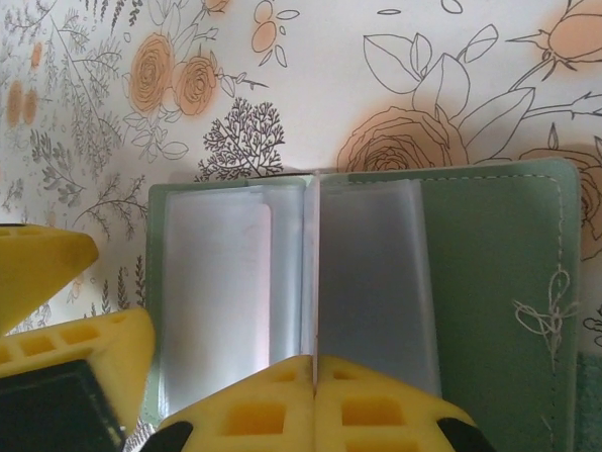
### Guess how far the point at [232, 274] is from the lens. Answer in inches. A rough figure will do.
Around 6 in.

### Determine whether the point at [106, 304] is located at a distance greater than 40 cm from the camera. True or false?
False.

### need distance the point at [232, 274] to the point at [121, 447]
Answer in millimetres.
About 64 mm apart.

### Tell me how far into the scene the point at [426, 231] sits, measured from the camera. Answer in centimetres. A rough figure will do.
10 cm, roughly.

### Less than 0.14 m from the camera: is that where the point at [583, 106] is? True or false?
True.

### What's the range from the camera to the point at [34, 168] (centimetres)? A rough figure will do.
Looks like 30 cm.

